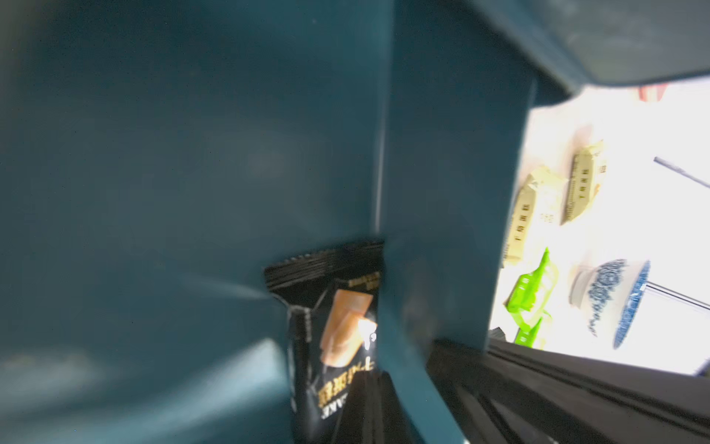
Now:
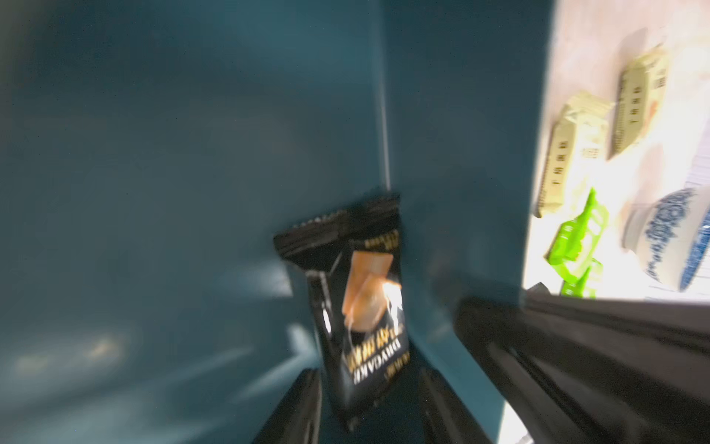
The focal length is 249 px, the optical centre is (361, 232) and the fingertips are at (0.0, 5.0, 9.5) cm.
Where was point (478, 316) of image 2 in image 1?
[448, 357]
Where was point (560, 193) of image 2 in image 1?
[520, 248]
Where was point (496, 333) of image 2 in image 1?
[462, 374]
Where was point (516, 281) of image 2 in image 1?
[483, 328]
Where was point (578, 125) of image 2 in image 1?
[538, 193]
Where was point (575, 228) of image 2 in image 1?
[531, 281]
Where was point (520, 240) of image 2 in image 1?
[490, 290]
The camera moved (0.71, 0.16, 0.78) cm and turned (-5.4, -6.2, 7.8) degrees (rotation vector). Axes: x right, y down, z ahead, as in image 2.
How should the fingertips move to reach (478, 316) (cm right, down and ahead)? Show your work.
In image 1: (448, 357)
Lens distortion: small, but non-square pixels can throw off triangulation
Estimated depth ≈ 8.2 cm
Right of the camera ≈ 3.9 cm
Down from the camera ≈ 2.6 cm
Offset = (right, down, depth) - fingertips = (3.9, 2.6, 8.2) - (0.0, 5.0, 9.5) = (3.9, -2.4, -1.3) cm
Between the fingers? no
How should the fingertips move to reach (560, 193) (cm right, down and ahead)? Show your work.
In image 1: (520, 248)
Lens distortion: small
With the camera's turn undone = (520, 248) rotated by (5.4, 6.2, -7.8) degrees = (560, 199)
Parallax in y = 199 - 193 = 6 px, too small to triangulate
Estimated depth ≈ 17.9 cm
Right of the camera = (x - centre x) * depth / focal length = (560 - 361) * 17.9 / 249 = 14.3 cm
Down from the camera = (y - centre y) * depth / focal length = (193 - 232) * 17.9 / 249 = -2.8 cm
Offset = (right, down, depth) - fingertips = (14.3, -2.8, 17.9) - (0.0, 5.0, 9.5) = (14.3, -7.8, 8.4) cm
Between the fingers? no
